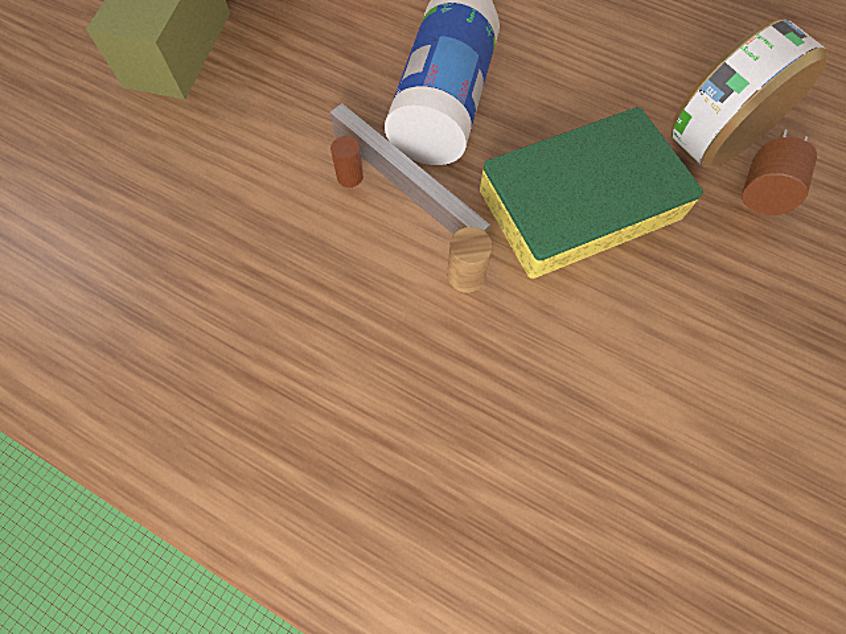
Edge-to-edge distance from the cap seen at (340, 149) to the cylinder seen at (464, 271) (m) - 0.084 m
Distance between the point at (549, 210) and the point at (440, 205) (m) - 0.064 m
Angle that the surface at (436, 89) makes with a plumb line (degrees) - 83°
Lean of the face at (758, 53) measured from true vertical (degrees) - 68°
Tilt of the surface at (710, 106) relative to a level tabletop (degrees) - 68°
